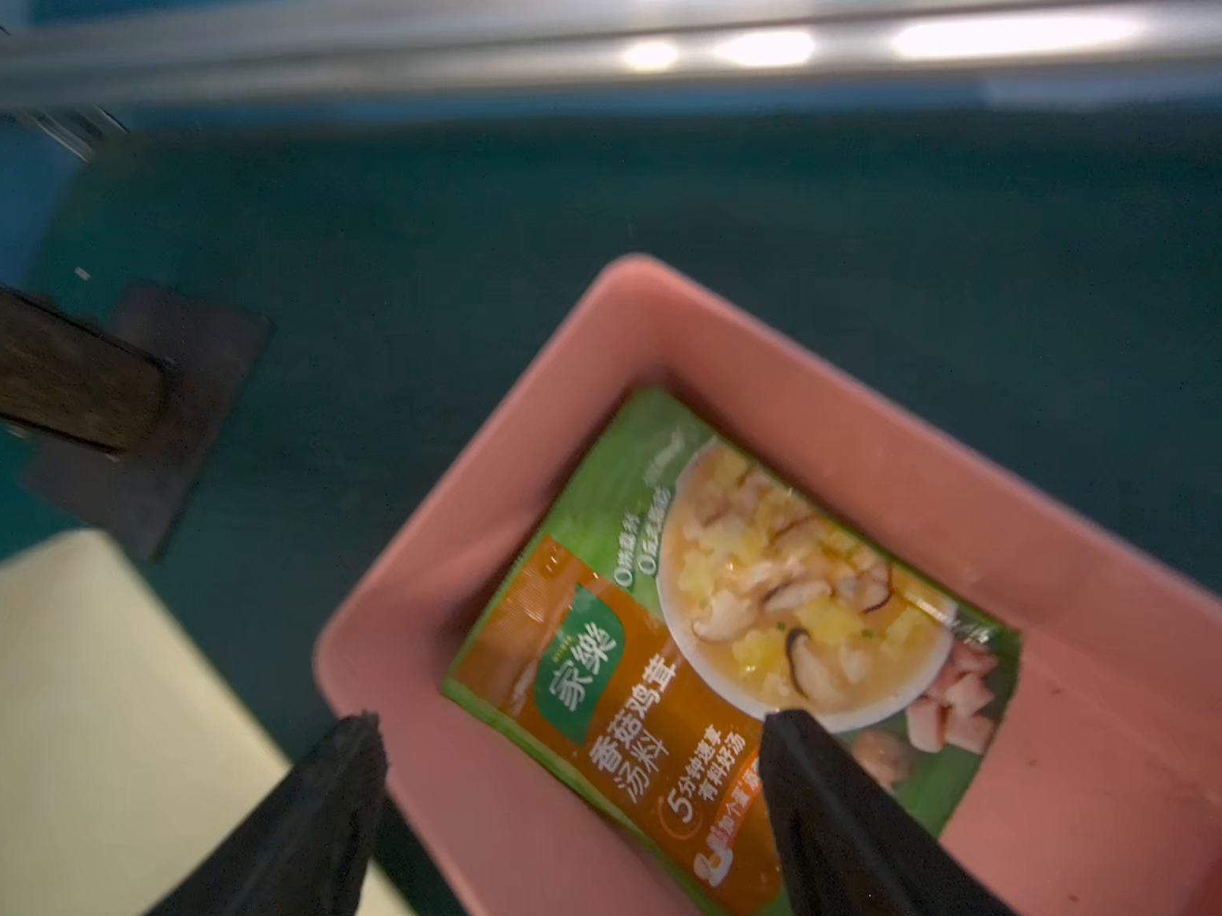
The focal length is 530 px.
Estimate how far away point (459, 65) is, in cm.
27.0
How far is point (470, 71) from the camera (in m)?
0.27
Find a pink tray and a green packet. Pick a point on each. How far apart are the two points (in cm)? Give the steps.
Pink tray: at (1140, 816), depth ≈ 16.1 cm
Green packet: at (690, 605), depth ≈ 18.7 cm
Offset across the image ≈ 14.0 cm
Depth offset = 18.7 − 16.1 = 2.6 cm
Total distance = √(offset across the image² + depth offset²) = √(14.0² + 2.6²) = 14.2 cm
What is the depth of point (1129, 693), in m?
0.16
